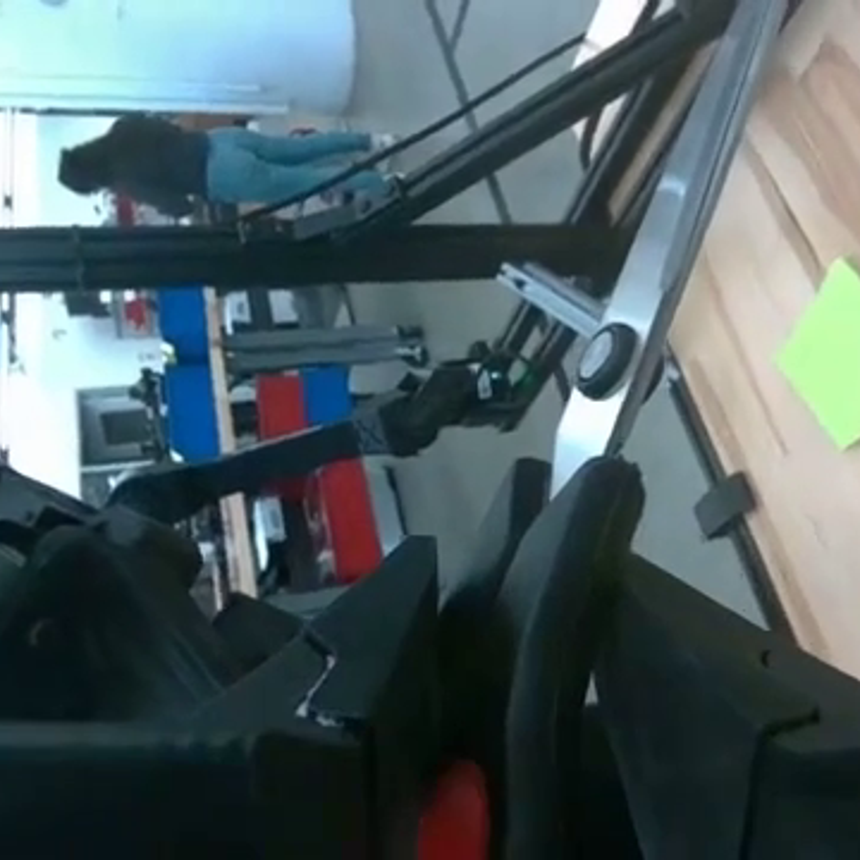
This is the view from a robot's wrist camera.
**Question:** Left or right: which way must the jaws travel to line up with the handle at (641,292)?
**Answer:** The answer is right.

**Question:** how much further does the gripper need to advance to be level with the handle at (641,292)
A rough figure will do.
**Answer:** 0.02 metres or so.

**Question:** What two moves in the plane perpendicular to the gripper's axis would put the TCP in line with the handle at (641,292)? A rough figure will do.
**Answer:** You'd move 0.02 metres right and 0.04 metres up.

